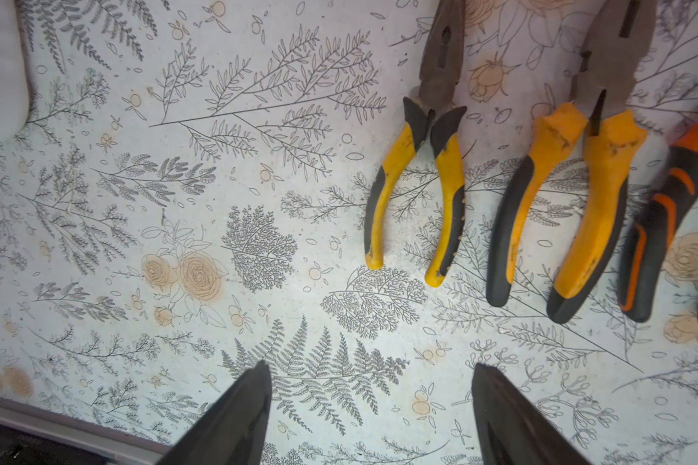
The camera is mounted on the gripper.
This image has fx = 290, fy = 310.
How deep is the yellow-handled pliers seen at column 441, row 67 relative to the fingertips, in the gripper's pointing direction? Answer in a sentence. Answer: The gripper's remaining advance to be level with the yellow-handled pliers seen at column 441, row 67 is 0.106 meters.
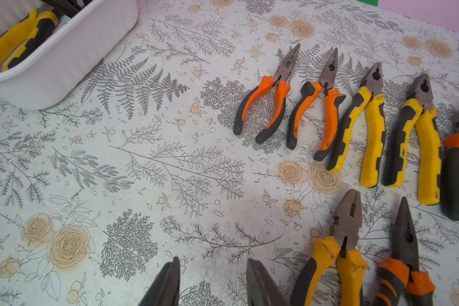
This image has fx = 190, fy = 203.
How deep is the yellow-handled pliers seen at column 336, row 247 relative to the fingertips, in the gripper's pointing direction? Answer in a sentence. Answer: The gripper's remaining advance to be level with the yellow-handled pliers seen at column 336, row 247 is 0.068 meters.
